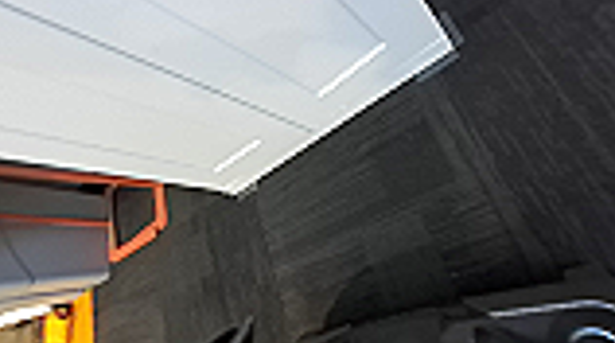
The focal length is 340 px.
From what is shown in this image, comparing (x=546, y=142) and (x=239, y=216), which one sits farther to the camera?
(x=239, y=216)

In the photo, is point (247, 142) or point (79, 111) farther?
point (247, 142)

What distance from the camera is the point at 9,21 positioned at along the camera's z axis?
0.46m

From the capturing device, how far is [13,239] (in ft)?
4.46

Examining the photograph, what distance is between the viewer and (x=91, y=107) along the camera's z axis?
0.63 meters

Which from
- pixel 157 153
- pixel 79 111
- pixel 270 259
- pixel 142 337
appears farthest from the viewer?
pixel 142 337

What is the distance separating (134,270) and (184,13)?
1.31 meters

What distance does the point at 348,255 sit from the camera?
892mm

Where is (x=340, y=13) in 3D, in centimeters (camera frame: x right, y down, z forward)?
(6.0, -28.6, 61.9)

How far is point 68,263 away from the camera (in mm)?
1480

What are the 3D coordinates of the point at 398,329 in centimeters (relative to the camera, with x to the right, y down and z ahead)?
(15.4, 26.6, 57.0)

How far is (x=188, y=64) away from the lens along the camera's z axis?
0.62 m

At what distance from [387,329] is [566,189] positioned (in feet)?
1.41

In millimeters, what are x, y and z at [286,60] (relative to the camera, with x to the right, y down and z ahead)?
(-43, -223, 684)

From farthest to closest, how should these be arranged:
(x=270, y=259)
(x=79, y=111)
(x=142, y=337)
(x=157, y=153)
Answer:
(x=142, y=337)
(x=270, y=259)
(x=157, y=153)
(x=79, y=111)

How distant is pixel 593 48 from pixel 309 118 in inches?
23.81

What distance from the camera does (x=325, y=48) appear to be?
68.6 cm

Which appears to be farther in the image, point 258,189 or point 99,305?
point 99,305

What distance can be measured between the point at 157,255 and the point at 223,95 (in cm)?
96.3

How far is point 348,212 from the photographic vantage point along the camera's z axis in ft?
2.99

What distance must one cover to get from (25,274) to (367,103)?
1.49 meters

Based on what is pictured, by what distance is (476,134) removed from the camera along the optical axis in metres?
0.75

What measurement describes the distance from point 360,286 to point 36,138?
2.556 feet
